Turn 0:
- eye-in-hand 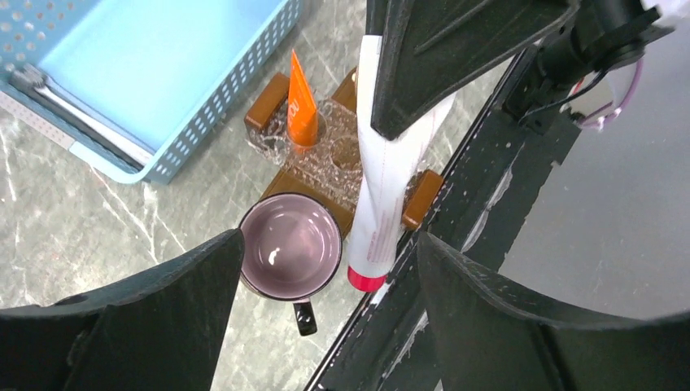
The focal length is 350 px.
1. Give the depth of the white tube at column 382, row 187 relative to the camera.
About 16.9 cm.
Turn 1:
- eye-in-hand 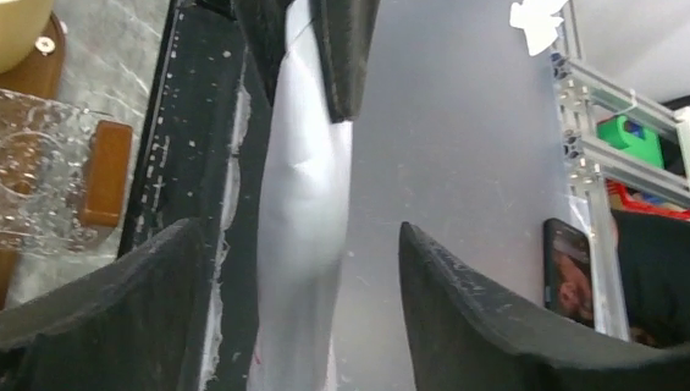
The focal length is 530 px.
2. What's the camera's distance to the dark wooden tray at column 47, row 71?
Around 33.9 cm.
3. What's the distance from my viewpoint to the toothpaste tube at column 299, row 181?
I'd estimate 10.7 cm.
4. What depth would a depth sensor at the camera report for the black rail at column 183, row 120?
About 41.2 cm.
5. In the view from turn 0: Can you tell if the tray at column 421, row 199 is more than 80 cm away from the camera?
No.
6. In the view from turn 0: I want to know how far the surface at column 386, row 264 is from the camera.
Maybe 21.1 cm.
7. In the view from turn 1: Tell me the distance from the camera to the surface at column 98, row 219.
Its depth is about 27.1 cm.
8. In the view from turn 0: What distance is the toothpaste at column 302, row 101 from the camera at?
I'd say 26.5 cm.
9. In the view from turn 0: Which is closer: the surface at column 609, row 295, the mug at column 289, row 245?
The mug at column 289, row 245, I think.
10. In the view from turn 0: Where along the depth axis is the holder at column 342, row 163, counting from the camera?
It's about 33.8 cm away.
